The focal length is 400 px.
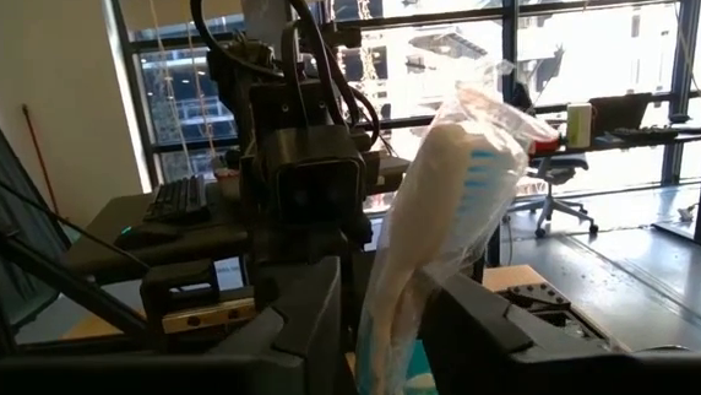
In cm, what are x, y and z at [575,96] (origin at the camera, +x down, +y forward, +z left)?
(-85.5, 337.0, -190.2)

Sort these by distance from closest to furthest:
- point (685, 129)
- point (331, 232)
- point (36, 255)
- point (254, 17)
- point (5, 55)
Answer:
point (331, 232) < point (36, 255) < point (254, 17) < point (685, 129) < point (5, 55)

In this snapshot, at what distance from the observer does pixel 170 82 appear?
3216mm

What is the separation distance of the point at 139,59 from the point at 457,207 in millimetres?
3693

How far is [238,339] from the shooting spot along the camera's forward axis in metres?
0.062

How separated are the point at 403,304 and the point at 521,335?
39 mm

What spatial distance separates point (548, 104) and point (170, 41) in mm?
3148

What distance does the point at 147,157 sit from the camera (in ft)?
10.779

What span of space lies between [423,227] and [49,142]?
12.395 feet

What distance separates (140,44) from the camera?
313.1 cm

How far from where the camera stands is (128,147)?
313.0 centimetres

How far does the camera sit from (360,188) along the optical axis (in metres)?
0.219

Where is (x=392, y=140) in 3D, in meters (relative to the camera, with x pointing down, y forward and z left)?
(-0.489, 3.424, -0.363)

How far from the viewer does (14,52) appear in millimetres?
2844

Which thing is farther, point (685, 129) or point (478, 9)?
point (478, 9)

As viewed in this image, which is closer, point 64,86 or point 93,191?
point 64,86

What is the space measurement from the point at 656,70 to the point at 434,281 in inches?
168.06

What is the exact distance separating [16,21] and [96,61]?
22.06 inches

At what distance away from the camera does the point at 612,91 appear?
3369 millimetres

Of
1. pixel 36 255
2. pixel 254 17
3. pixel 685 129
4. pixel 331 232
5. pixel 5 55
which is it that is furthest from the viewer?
pixel 5 55

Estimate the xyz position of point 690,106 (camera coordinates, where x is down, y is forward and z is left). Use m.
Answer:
(-0.774, 3.381, -2.884)

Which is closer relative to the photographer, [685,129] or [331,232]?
[331,232]

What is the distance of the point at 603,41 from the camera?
3.280 meters
